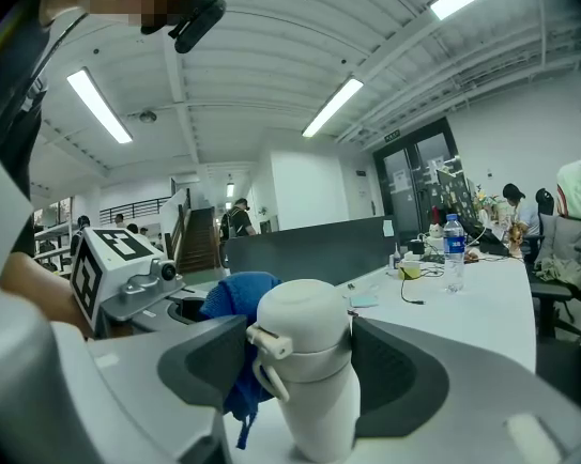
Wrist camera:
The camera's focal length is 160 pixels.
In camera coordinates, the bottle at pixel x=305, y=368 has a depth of 0.07 m.
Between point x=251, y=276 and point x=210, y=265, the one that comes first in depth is point x=251, y=276.
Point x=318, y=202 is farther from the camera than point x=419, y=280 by 2.36 m.
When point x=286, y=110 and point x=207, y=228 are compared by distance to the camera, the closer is point x=286, y=110.
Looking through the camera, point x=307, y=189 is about 2.78 m away.
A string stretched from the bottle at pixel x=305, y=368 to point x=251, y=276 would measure 0.08 m.
